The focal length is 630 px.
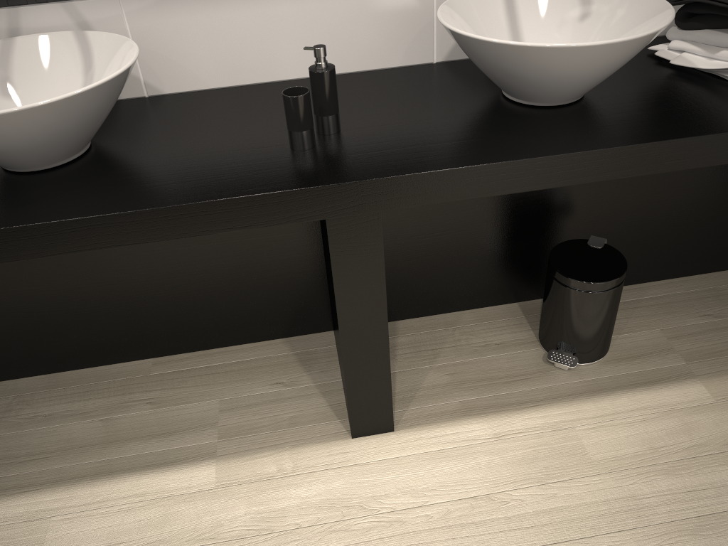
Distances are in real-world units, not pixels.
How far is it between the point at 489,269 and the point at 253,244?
80 centimetres

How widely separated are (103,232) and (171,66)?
68cm

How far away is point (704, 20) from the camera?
1725mm

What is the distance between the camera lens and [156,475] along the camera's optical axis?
178cm

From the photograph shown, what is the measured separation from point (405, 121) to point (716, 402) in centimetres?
124

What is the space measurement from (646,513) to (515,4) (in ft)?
4.57

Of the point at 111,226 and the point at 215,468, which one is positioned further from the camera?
the point at 215,468

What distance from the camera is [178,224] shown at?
134cm

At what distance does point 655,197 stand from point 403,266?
0.87 metres

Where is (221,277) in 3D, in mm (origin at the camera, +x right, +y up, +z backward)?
(-455, -81, -2012)

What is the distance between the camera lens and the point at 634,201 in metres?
2.09

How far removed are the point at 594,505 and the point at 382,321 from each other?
724 mm

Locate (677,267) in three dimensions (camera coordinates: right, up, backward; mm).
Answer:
(1143, -56, -2294)

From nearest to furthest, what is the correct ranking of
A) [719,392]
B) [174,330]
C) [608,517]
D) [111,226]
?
[111,226]
[608,517]
[719,392]
[174,330]

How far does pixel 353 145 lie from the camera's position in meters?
1.49

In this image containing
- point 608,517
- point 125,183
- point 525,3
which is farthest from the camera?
point 525,3

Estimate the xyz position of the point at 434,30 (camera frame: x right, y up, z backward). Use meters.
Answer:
(0.21, 0.65, -1.85)

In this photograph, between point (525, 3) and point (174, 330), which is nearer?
point (525, 3)

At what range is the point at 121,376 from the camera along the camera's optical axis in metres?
2.10

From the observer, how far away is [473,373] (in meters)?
2.01

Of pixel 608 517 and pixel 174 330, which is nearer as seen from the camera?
pixel 608 517

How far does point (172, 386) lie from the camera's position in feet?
6.72

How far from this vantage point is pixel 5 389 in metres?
2.08
